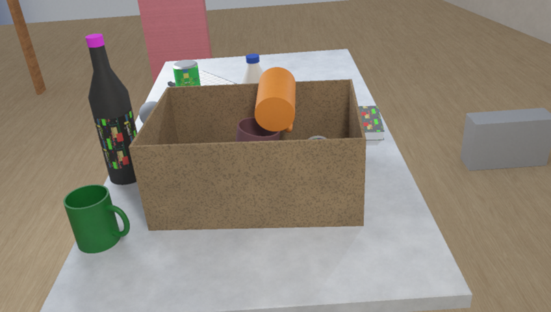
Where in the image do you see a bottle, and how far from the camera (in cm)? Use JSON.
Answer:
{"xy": [111, 114], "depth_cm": 95.0}

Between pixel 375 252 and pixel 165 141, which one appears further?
pixel 165 141

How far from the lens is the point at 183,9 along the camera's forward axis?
2691mm

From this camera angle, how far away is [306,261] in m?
0.79

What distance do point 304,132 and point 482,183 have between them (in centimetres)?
140.4

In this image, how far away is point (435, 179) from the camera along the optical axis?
2.23 m

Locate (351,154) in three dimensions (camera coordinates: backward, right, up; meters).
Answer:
(-0.790, 0.121, 0.003)

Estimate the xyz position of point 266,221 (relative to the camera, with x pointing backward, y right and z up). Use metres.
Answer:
(-0.864, -0.016, -0.113)

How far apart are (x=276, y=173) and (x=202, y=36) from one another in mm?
2111

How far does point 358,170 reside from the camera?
804 millimetres

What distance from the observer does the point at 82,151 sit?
268.3 cm

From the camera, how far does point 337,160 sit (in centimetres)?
79.7

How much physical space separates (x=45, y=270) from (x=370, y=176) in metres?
1.41

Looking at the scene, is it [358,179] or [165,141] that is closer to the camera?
[358,179]

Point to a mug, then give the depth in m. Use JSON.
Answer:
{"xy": [276, 100], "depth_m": 0.840}

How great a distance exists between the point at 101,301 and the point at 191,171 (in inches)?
9.48

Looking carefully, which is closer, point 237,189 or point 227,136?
point 237,189

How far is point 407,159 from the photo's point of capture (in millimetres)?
2389

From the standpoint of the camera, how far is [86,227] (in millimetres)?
814
